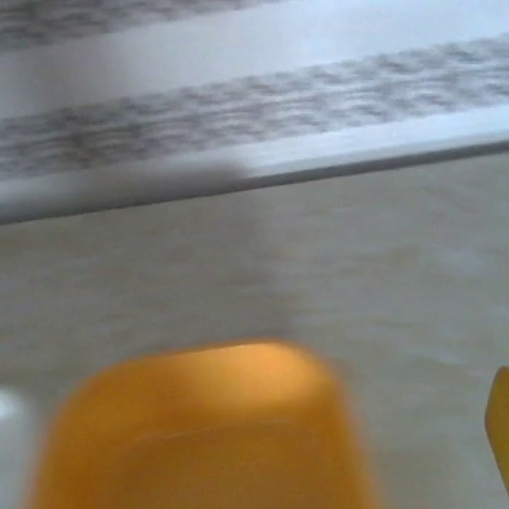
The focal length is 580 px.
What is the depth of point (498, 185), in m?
0.49
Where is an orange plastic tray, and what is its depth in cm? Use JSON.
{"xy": [223, 435], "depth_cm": 35.3}
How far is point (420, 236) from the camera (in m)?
0.46
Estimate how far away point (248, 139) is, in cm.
56.2
